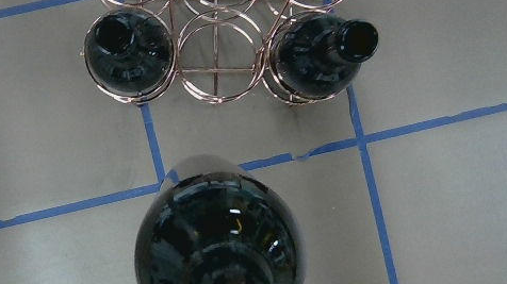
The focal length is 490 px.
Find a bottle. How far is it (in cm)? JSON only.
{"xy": [127, 46], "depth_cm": 31.9}
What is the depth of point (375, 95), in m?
0.576
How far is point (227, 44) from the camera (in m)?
0.570
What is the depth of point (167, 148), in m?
0.569
